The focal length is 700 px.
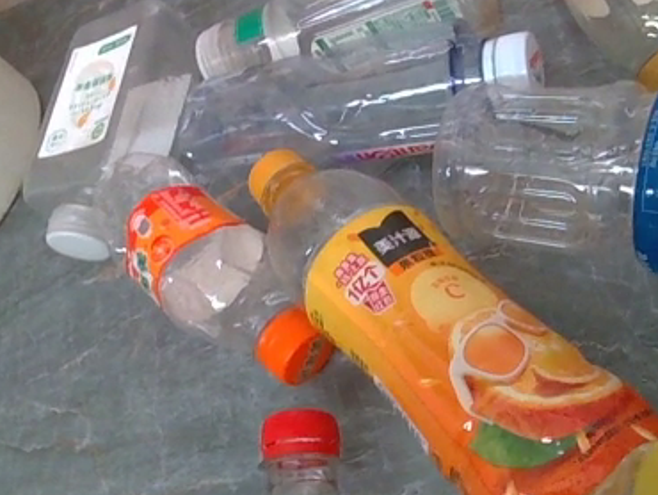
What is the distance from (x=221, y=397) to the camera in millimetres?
338

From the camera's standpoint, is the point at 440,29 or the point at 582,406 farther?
the point at 440,29

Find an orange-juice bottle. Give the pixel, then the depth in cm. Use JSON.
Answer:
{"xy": [475, 380], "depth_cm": 21.5}

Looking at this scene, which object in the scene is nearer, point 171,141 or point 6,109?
point 171,141

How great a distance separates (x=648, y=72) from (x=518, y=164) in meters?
0.058

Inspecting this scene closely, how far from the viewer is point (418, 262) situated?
0.249 metres

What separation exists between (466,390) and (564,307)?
80mm

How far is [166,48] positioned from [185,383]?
201 millimetres

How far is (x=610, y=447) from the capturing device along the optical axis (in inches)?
7.64

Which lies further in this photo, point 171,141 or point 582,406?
point 171,141

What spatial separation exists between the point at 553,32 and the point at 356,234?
154 mm

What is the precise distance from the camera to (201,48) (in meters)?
0.388

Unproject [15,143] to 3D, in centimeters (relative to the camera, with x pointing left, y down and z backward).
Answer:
(23.7, -7.8, -50.6)

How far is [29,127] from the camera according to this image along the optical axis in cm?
52.2

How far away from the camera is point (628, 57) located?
267 millimetres

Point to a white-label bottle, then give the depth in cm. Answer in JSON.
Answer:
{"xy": [102, 95], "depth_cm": 41.2}

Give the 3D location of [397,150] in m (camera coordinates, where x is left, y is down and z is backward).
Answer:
(-0.031, -0.045, -0.320)

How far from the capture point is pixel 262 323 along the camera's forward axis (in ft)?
0.992

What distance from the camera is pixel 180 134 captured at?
36.6 centimetres
